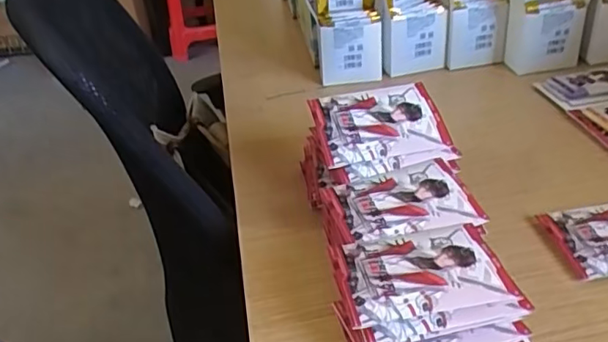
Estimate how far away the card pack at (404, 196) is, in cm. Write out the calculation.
Endpoints: (324, 222), (476, 201)
Real size ~ 11.1 cm
Size in pixels = sqrt((476 - 324)**2 + (222 - 201)**2) = 153 px
Focal length ~ 570 px
Depth = focal length * real size / size in pixels = 570 * 11.1 / 153 = 41.4 cm
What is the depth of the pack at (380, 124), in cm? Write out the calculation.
Endpoints: (318, 135), (440, 114)
Real size ~ 10.0 cm
Size in pixels = sqrt((440 - 318)**2 + (135 - 114)**2) = 124 px
Depth = focal length * real size / size in pixels = 570 * 10.0 / 124 = 46.0 cm
